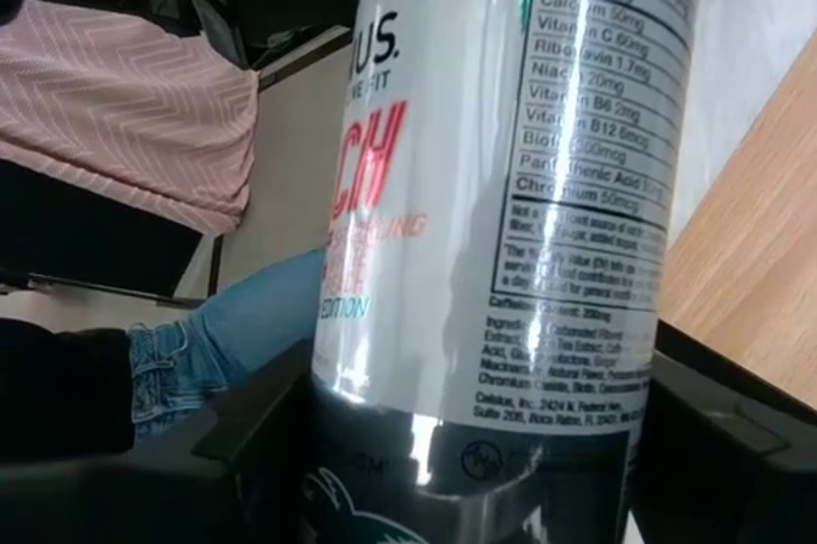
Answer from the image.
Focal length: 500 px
Horizontal and vertical move so the jaws point at the can @ (515, 109), in inches? Leave out the unit. Use signs: + is left and down.
Answer: -0.2, -2.1
